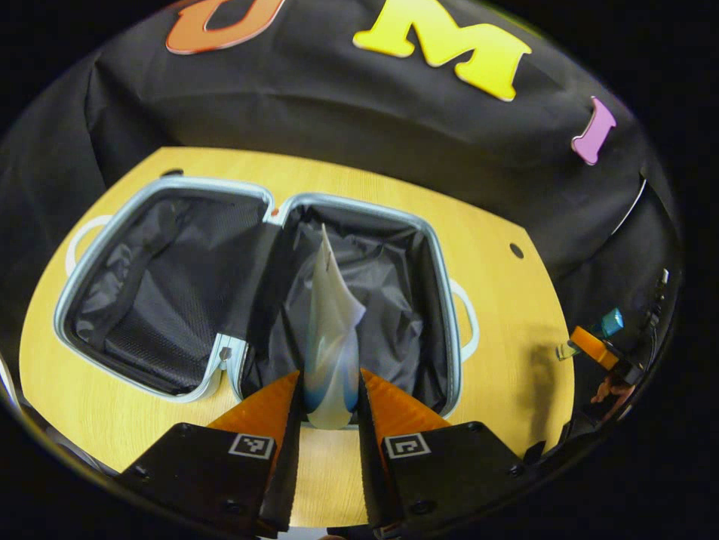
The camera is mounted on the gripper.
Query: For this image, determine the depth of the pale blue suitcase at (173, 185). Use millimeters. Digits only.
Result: 255
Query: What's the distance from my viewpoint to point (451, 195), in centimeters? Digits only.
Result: 56.9
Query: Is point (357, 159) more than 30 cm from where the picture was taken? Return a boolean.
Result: True
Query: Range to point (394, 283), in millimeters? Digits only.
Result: 317
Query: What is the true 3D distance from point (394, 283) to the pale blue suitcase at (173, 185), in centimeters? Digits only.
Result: 36.3
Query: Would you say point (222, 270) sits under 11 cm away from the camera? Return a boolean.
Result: False
